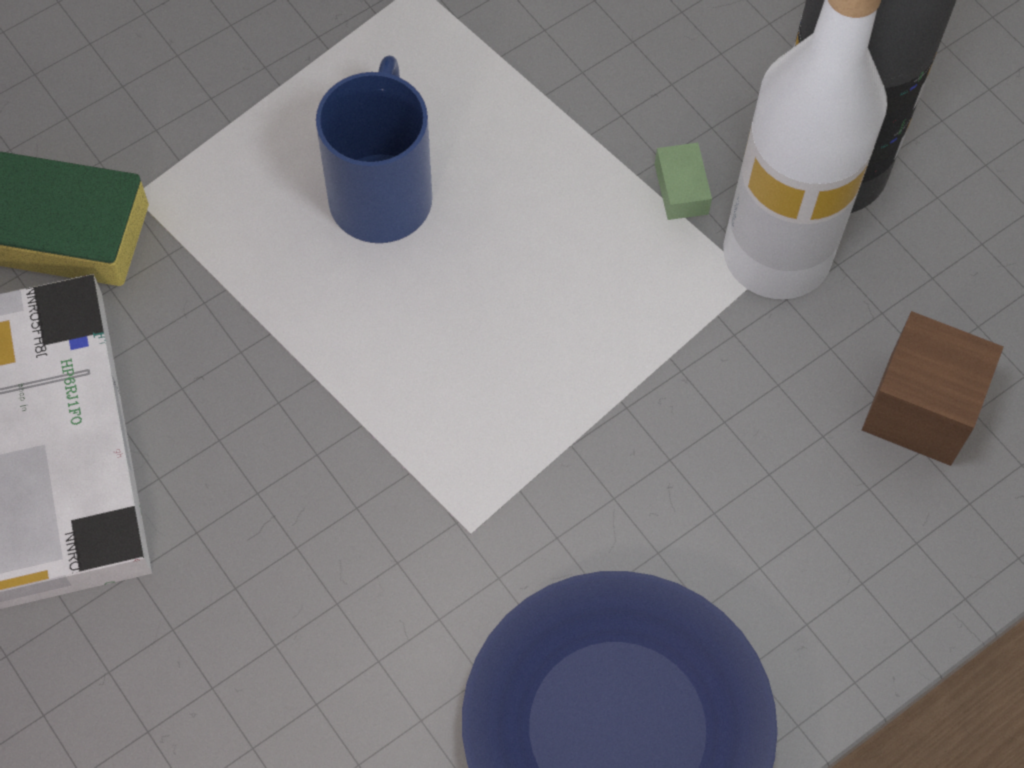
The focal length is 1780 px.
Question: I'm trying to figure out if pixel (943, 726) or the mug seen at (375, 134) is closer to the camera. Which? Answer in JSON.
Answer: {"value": "mug seen at (375, 134)"}

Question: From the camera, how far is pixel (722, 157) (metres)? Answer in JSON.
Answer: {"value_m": 1.27}

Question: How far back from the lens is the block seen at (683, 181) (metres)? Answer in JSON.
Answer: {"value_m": 1.23}

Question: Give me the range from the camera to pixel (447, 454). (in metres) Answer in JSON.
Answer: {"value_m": 1.17}

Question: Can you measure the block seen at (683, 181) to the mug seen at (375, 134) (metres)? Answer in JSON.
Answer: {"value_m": 0.22}

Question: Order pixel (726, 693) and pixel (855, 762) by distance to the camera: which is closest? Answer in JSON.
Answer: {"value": "pixel (726, 693)"}

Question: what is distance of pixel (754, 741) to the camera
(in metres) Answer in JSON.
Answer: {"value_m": 1.07}

